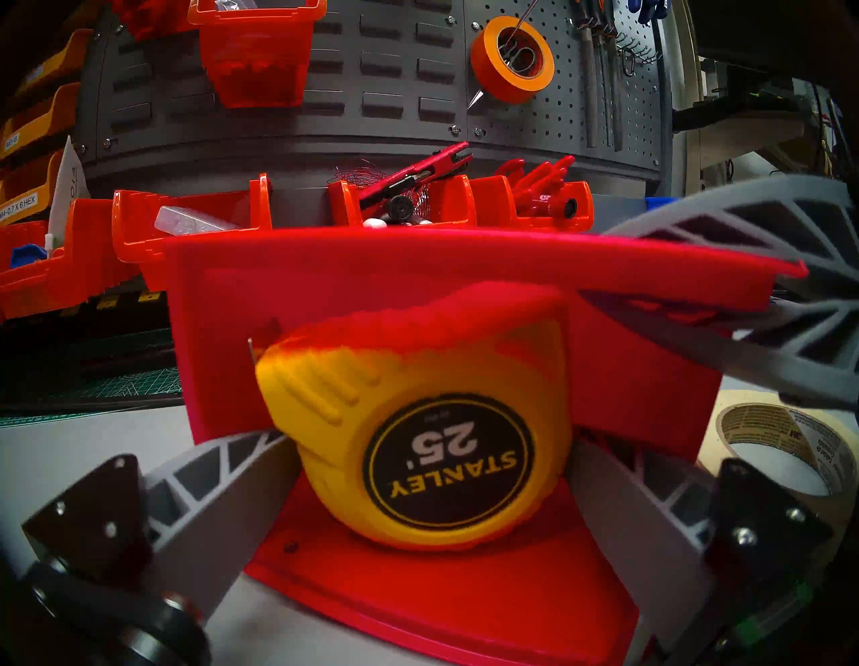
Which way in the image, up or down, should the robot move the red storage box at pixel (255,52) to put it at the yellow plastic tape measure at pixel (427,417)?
down
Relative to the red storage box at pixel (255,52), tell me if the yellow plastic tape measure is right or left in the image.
right
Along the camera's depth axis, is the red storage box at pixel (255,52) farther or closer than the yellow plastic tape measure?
farther
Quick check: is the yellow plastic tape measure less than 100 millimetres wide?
yes
